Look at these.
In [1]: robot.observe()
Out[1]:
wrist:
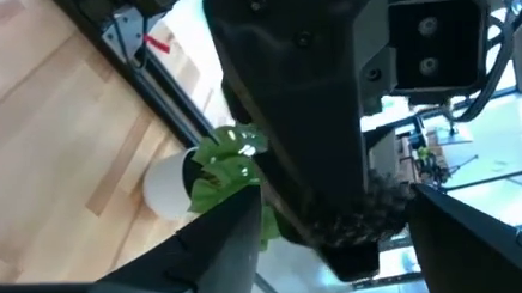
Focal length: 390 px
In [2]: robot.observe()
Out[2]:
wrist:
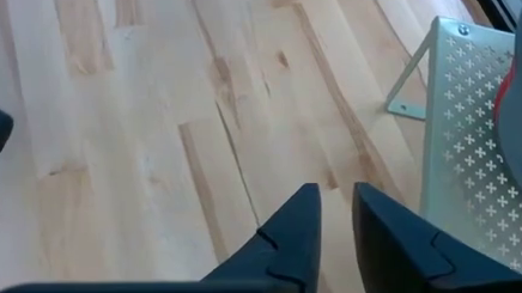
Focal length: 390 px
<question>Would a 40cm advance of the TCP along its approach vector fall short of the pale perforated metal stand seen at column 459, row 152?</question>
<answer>No.</answer>
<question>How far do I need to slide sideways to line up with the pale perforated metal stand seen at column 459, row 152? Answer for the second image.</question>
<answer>Approximately 9.4cm to the right.</answer>
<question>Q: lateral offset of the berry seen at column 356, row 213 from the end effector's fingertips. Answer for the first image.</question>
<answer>Roughly 0.1cm to the right for the berry seen at column 356, row 213.</answer>
